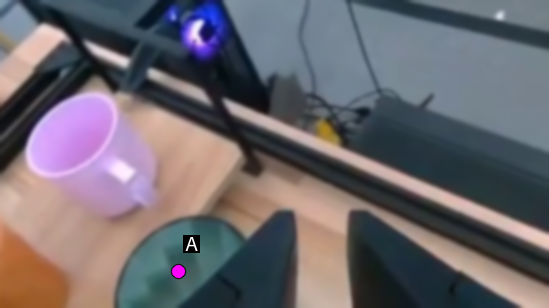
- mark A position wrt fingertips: Left by 7.4 cm, then down by 12.8 cm, then forward by 16.9 cm
